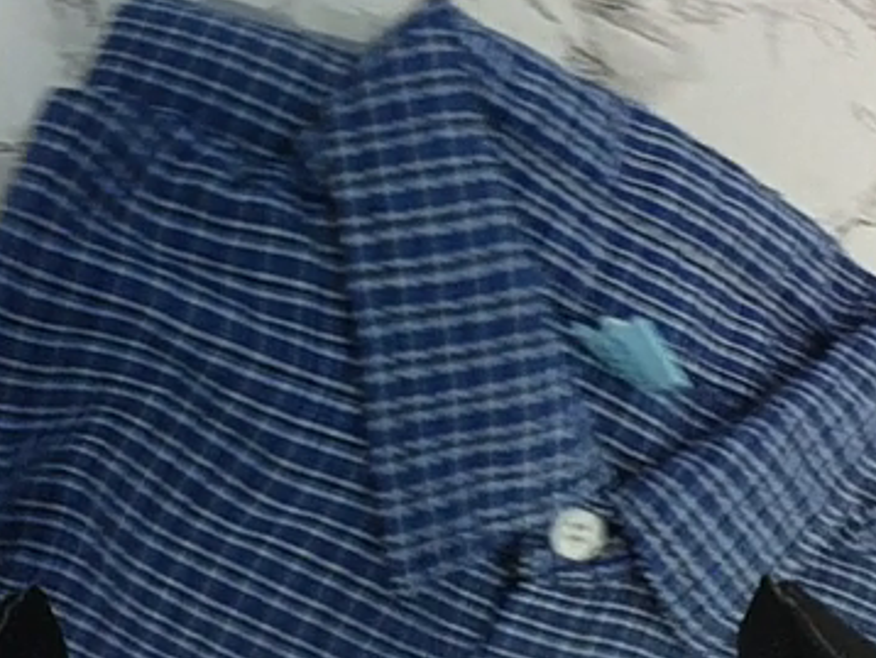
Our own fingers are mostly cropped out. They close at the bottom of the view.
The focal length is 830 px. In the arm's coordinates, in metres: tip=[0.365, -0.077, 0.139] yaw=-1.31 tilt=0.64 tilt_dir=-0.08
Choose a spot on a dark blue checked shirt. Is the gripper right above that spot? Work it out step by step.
Dark blue checked shirt: at (277, 409)
Going straight down, the gripper lands at: (313, 527)
Error right in the image ~ -0.007 m
Error up in the image ~ 0.026 m
Image right, in the arm's axes = (cos(yaw), sin(yaw)) = (cos(-1.31), sin(-1.31)) = (0.258, -0.966)
Image up, in the arm's axes = (-sin(yaw), cos(yaw)) = (0.966, 0.258)
Move = error right * image right + error up * image up = -0.007 * (0.258, -0.966) + 0.026 * (0.966, 0.258) = (0.023, 0.013) m
New position = tip + move = (0.365, -0.077) + (0.023, 0.013) = (0.388, -0.064) m
Length of the move = sqrt(0.023**2 + 0.013**2) = 0.026 m
Lined up (within 0.02 m)? 0.026 >= 0.02, so no
